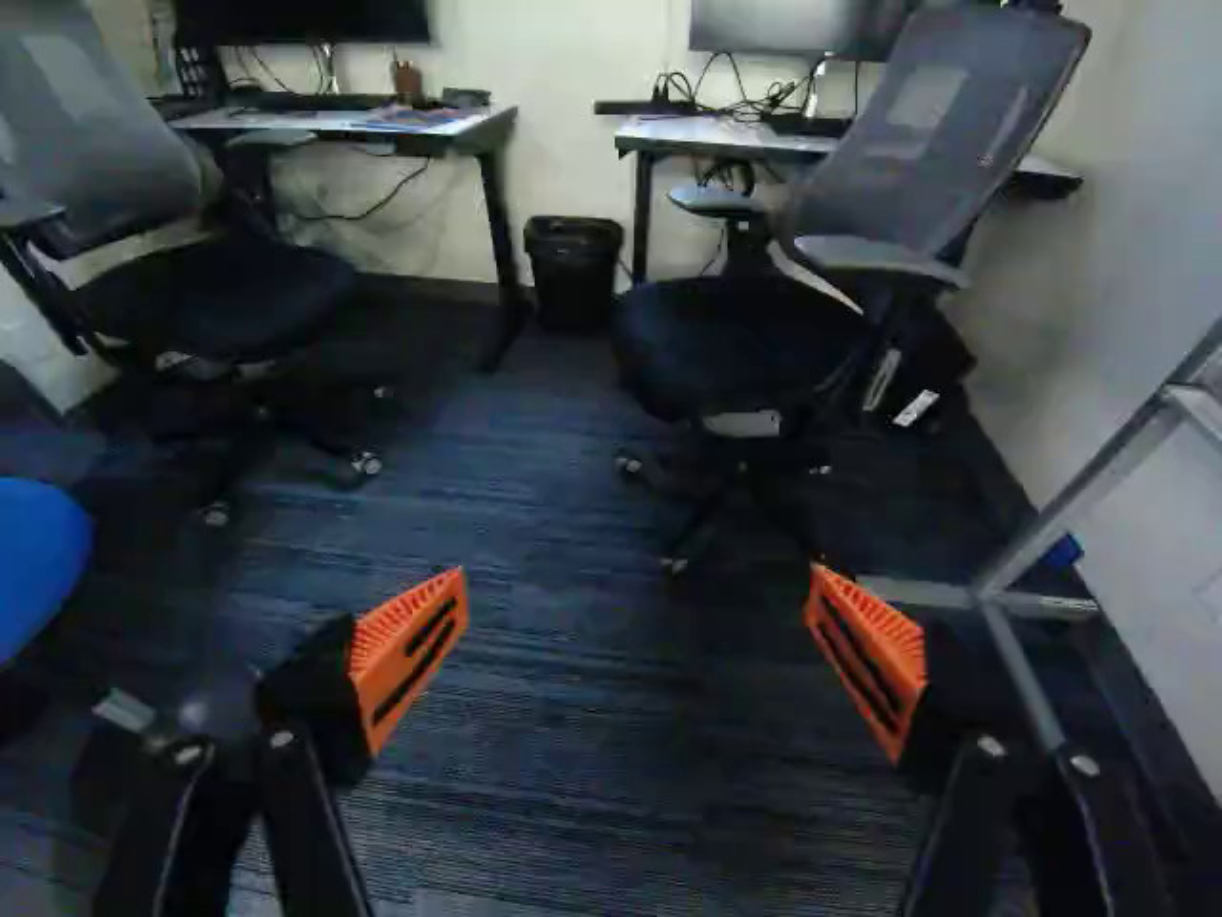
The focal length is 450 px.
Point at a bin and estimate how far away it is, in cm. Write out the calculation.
Location: (575, 270)
Edge pixels: (533, 275), (613, 275)
Apparent span = 613 - 533 = 80 px
Real span ≈ 31.7 cm
Distance from the camera = focal length · real span / apparent span = 450 · 31.7 / 80 = 178.3 cm
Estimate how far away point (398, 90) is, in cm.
155.2
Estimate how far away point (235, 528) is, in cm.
116.6
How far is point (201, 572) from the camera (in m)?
1.073
